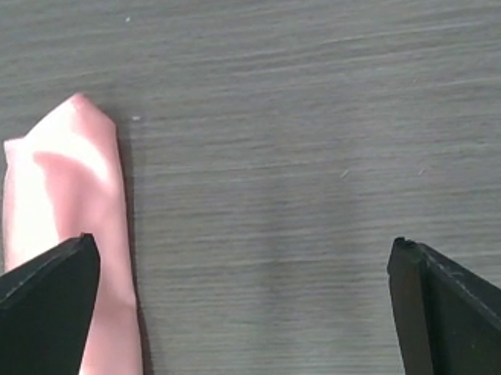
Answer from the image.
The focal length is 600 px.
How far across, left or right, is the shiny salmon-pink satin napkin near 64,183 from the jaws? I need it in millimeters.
left: 98
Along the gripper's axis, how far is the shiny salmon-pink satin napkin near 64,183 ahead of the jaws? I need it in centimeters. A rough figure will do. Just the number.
12
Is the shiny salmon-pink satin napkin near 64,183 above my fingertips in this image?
yes
